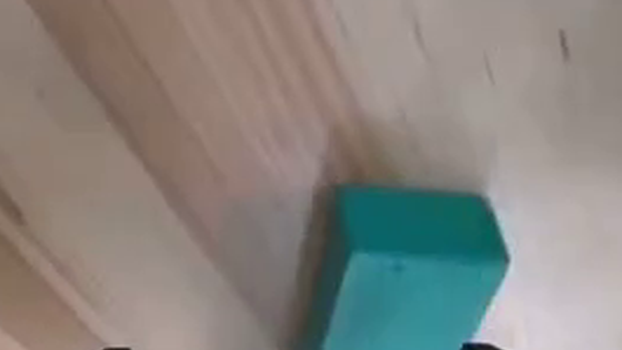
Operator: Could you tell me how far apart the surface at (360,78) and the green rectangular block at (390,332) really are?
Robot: 4.1 cm.
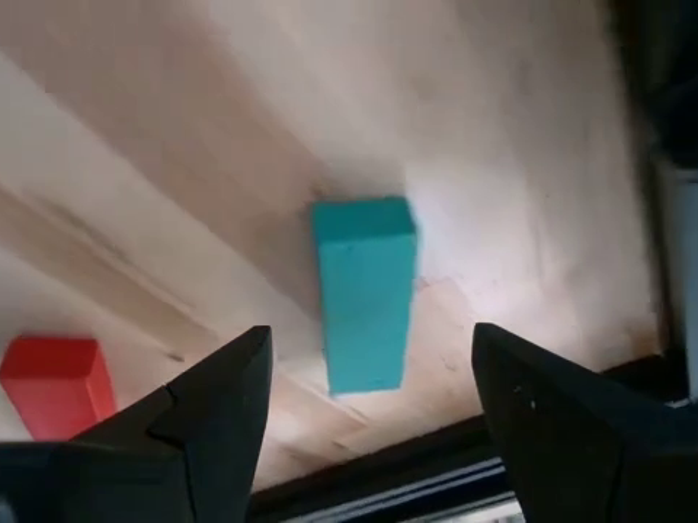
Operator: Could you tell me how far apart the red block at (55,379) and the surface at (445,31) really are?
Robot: 13.4 cm.
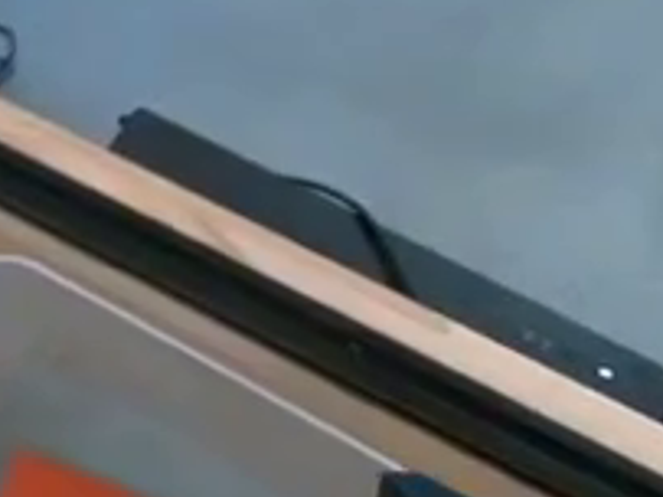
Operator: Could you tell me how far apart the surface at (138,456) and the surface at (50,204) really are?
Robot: 11.2 cm.
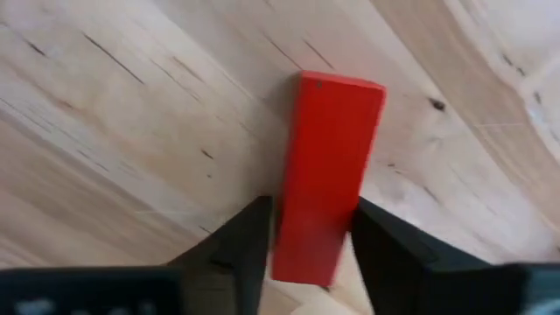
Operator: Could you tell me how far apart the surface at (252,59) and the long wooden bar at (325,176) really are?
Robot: 4.0 cm.
